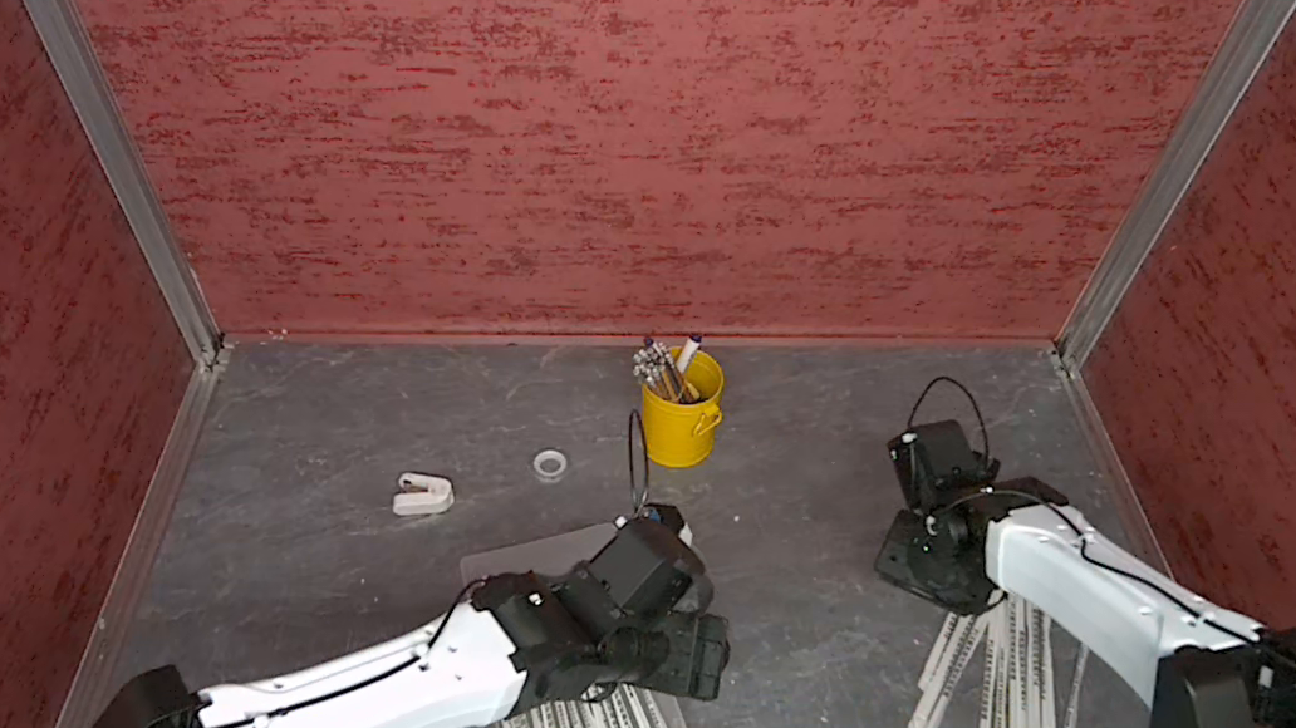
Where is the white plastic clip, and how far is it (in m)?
(417, 495), 1.054 m
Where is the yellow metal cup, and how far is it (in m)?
(675, 432), 1.060 m
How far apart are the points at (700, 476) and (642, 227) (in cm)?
31.3
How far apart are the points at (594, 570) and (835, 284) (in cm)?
71.4
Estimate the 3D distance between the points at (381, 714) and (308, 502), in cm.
62.1
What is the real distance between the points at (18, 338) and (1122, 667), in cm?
95.7
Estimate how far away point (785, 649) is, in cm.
95.5
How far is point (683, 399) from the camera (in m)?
1.03
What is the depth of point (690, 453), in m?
1.10
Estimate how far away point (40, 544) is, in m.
0.91
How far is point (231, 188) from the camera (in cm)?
108.6
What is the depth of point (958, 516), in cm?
67.6
